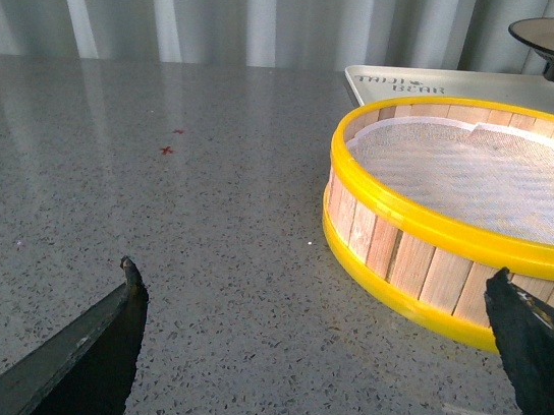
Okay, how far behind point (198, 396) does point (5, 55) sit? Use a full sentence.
Seen from the camera, point (5, 55) lies further off than point (198, 396) by about 50.6 centimeters.
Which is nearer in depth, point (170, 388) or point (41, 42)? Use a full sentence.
Between point (170, 388) and point (41, 42), the one closer to the camera is point (170, 388).
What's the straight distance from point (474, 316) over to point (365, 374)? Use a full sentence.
Point (474, 316) and point (365, 374) sit about 6.4 centimeters from each other.
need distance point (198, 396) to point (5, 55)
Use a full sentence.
Between point (198, 396) and point (5, 55), the distance is 75.0 centimeters.
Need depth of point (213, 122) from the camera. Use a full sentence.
In camera coordinates, point (213, 122) has a depth of 46.6 centimeters.
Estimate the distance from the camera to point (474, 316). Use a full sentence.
Along the camera's viewing axis, point (474, 316) is 20.6 centimeters out.
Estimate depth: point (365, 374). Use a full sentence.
Judging by eye, point (365, 374) is 19.7 centimeters from the camera.
